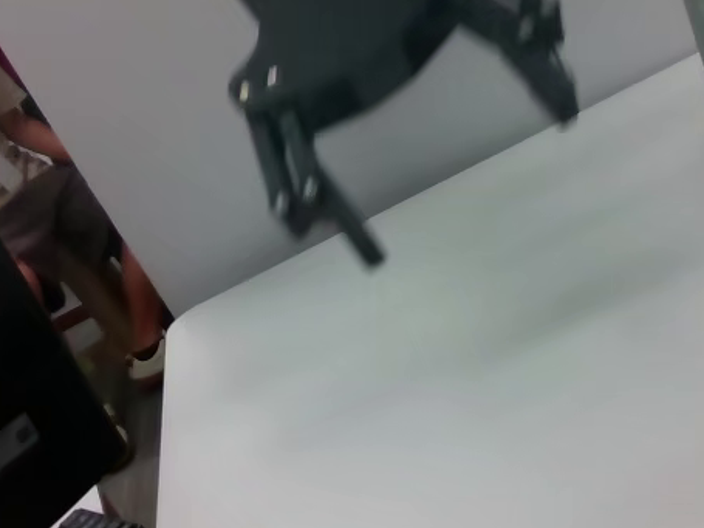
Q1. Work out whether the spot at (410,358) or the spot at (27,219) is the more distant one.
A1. spot at (27,219)

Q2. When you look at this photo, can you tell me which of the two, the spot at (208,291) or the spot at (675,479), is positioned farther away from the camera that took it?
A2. spot at (208,291)

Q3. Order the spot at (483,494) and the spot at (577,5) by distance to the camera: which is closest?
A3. spot at (483,494)

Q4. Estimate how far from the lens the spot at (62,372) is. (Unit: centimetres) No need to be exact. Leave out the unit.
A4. 81

